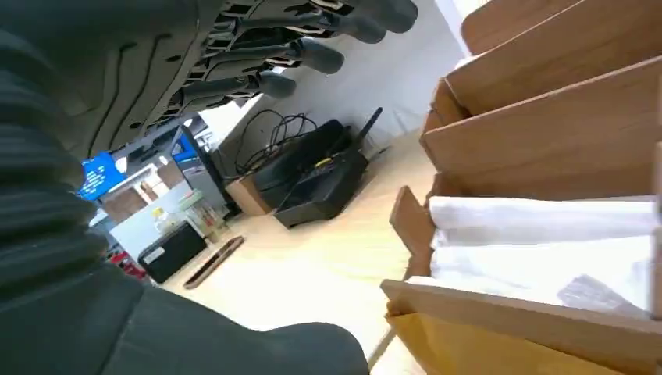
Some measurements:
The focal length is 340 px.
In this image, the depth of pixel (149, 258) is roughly 39.9 in.
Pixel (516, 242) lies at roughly 5.6 in from the camera.
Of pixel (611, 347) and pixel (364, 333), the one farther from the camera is pixel (364, 333).
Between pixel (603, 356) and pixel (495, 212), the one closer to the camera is pixel (603, 356).
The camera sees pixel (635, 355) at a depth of 3.1 in.
